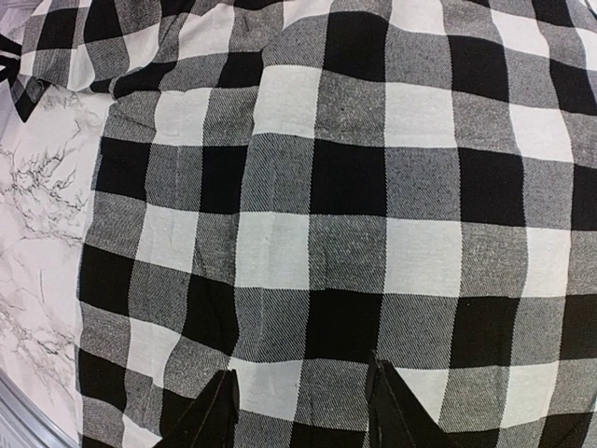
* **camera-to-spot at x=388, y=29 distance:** 163mm.
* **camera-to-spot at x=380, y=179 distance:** 160mm.
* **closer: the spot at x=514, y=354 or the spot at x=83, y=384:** The spot at x=514, y=354.
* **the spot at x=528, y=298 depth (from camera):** 140mm.
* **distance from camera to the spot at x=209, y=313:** 173mm.
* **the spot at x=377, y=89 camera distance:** 166mm.
